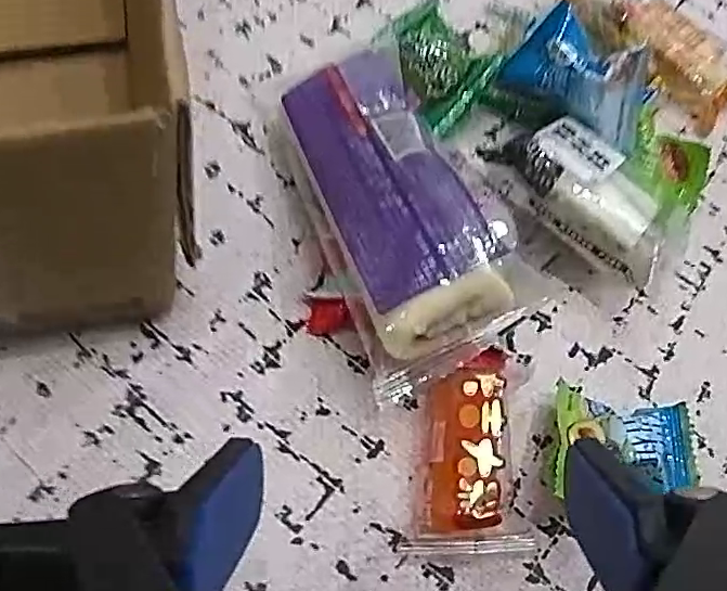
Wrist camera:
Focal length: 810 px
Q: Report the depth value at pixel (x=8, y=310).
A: 8.4 in
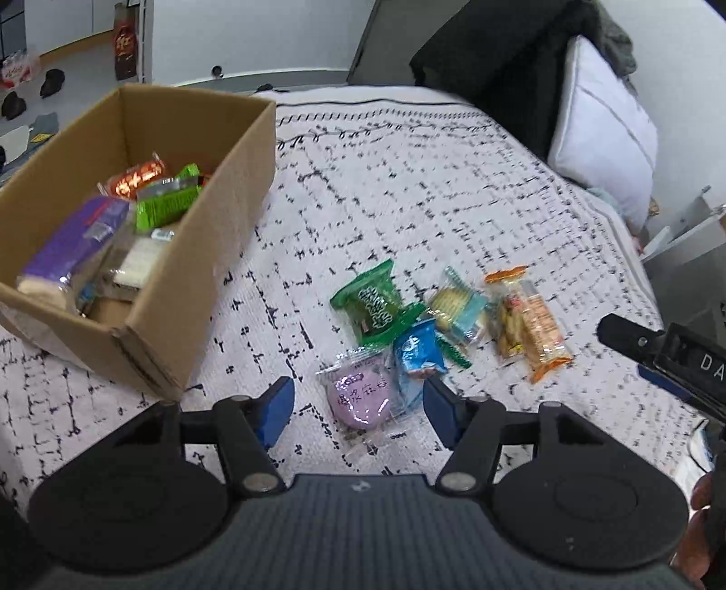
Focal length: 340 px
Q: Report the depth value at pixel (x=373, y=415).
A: 7.5 in
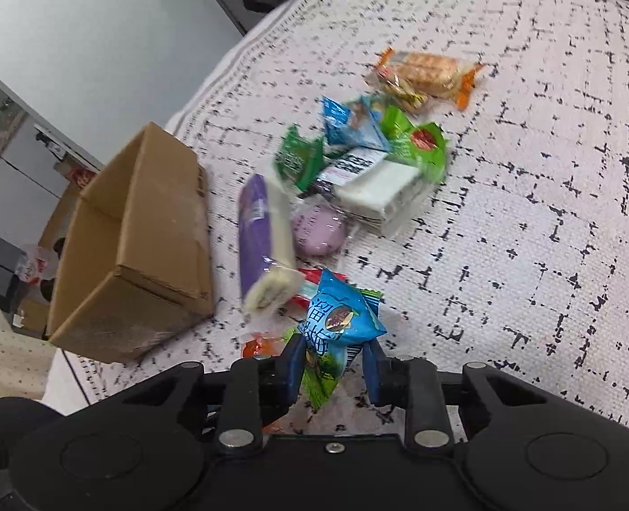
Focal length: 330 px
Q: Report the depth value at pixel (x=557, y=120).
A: 7.1 in
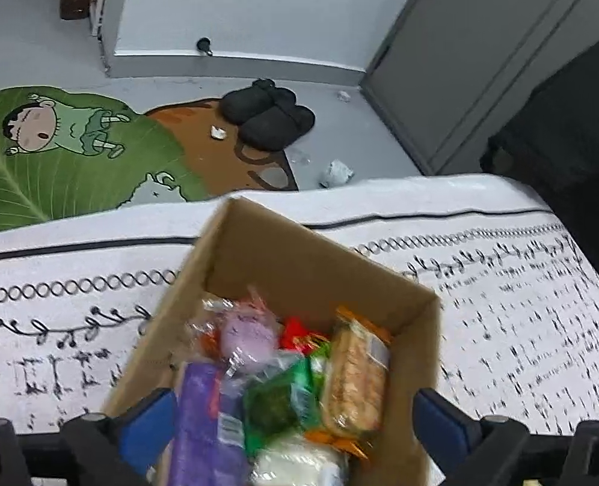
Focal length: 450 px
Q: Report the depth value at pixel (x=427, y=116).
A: 54.9 in
